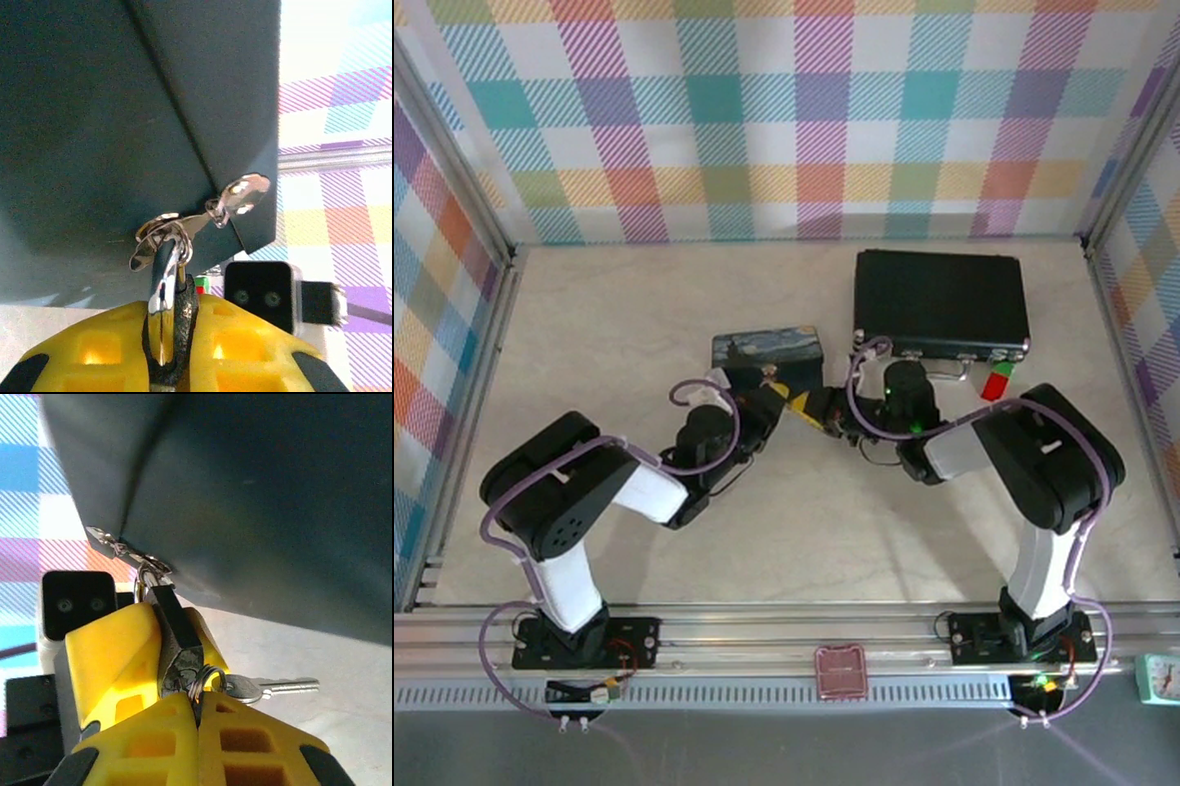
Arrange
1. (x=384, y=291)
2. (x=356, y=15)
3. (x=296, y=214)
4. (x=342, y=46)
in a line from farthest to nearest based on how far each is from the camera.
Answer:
(x=296, y=214)
(x=384, y=291)
(x=342, y=46)
(x=356, y=15)

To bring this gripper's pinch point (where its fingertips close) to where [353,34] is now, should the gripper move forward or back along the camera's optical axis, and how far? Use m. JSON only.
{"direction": "forward", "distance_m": 0.419}

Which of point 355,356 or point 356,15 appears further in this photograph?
point 355,356

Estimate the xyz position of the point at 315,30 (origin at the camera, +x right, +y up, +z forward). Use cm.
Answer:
(18.1, 25.2, 50.4)

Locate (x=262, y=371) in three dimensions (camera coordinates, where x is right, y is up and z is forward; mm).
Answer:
(12, -32, 59)

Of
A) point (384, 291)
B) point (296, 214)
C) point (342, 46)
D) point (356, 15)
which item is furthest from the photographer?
point (296, 214)

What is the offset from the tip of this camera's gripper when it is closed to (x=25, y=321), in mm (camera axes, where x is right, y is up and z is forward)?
(-79, -29, 63)

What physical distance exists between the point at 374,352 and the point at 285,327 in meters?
0.58

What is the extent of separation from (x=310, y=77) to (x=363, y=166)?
1.002 feet

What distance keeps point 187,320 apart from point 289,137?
72.5 cm

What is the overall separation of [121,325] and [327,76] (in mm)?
621

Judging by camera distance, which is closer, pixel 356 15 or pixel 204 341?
pixel 204 341

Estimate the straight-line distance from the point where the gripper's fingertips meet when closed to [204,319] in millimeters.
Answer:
18

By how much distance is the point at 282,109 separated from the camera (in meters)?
0.66

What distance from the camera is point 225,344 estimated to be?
0.07 meters

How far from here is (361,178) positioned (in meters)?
0.78

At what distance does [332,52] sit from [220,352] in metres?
0.58

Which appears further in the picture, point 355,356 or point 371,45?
point 355,356

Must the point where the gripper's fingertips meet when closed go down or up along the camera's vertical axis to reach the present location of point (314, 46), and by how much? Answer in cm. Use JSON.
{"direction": "up", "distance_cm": 27.5}

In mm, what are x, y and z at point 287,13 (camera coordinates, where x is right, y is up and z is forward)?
(133, 265, 477)

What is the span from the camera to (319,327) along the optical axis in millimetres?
176

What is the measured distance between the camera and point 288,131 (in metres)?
0.73

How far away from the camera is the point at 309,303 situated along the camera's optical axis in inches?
7.05

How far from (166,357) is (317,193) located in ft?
2.55

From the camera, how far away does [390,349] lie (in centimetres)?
62.6

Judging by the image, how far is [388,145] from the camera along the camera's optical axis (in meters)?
0.77

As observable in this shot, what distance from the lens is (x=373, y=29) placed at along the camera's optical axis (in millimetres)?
507
